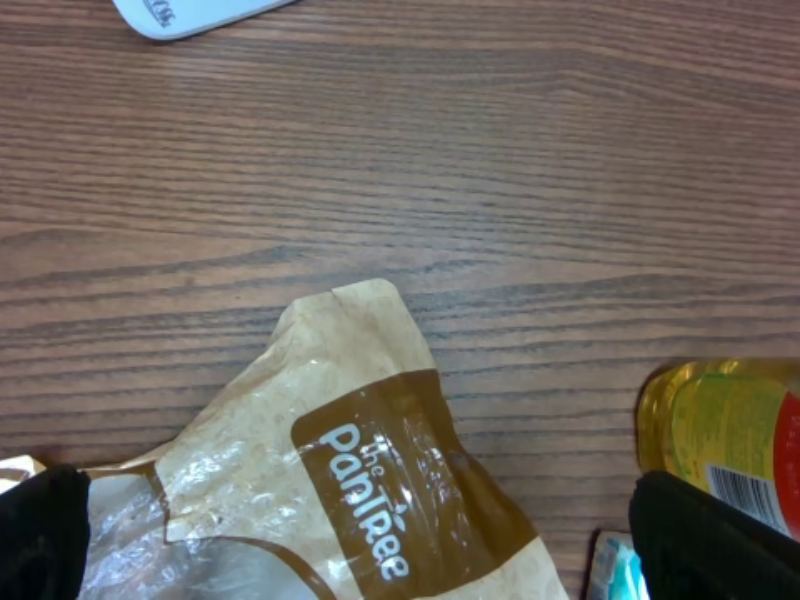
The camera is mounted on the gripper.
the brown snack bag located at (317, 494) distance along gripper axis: 6.3cm
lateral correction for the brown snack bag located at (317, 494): Left
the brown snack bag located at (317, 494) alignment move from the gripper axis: Left by 1.9cm; down by 6.2cm
